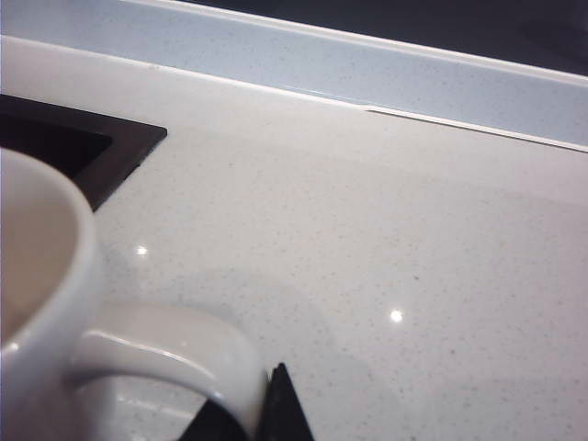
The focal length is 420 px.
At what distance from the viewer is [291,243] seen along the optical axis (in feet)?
0.725

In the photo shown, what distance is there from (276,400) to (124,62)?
37.2cm

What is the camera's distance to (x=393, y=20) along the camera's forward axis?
341mm

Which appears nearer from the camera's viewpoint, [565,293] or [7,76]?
[565,293]

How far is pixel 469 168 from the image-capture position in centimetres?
30.8

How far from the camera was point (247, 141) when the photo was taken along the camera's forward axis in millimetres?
299

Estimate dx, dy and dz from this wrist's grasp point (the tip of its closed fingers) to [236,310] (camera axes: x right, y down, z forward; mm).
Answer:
(-19, 3, 88)

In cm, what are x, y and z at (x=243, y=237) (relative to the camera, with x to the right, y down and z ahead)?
(-2.9, 1.0, 22.0)

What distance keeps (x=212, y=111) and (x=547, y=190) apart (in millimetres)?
253

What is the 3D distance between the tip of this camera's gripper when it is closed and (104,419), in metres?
0.078

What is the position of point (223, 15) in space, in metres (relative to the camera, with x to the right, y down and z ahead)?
(-0.062, -0.167, 0.343)

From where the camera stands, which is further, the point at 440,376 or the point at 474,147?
the point at 474,147

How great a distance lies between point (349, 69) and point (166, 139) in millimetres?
164

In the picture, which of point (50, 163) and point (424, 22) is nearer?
point (50, 163)

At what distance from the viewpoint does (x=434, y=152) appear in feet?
1.053

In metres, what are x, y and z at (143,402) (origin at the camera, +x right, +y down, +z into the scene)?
(-0.055, 0.065, 0.149)

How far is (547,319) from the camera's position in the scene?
0.201 m

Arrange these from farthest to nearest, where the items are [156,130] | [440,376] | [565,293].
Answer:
1. [156,130]
2. [565,293]
3. [440,376]

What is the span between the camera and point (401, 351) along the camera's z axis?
17.7 cm

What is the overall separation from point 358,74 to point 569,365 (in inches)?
10.29

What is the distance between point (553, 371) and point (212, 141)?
0.774 feet

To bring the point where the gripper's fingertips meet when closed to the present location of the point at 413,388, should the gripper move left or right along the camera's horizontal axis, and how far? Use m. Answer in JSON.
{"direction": "right", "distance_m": 0.054}

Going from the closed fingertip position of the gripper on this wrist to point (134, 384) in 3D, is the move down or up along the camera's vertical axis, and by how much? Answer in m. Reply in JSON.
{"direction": "down", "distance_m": 0.023}

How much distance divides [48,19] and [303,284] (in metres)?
0.342

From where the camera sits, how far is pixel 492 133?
14.24 inches

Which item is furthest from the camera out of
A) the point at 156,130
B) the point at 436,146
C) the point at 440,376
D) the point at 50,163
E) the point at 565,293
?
the point at 436,146

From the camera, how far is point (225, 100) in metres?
0.346
